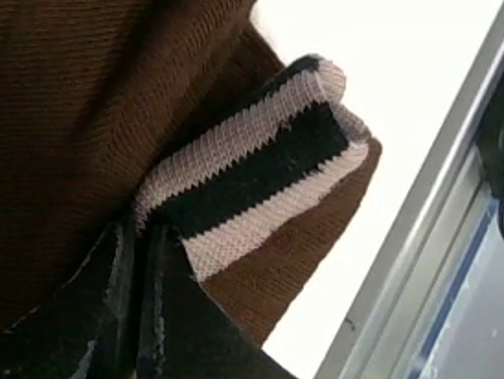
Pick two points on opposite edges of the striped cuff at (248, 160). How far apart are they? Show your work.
Real span ≈ 2.5 cm
Edge pixels: (221, 124), (292, 220)
Span in the image = sqrt((292 - 221)^2 + (220 - 124)^2) = 119 px
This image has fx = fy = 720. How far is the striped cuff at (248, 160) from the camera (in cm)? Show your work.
Distance from the camera = focal length * real span / span in the image = 720 * 2.5 / 119 = 15.1 cm
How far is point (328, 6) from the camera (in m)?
0.20
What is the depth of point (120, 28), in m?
0.14
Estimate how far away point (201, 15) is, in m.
0.14
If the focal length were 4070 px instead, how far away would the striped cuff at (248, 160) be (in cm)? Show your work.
Distance from the camera = focal length * real span / span in the image = 4070 * 2.5 / 119 = 85.5 cm
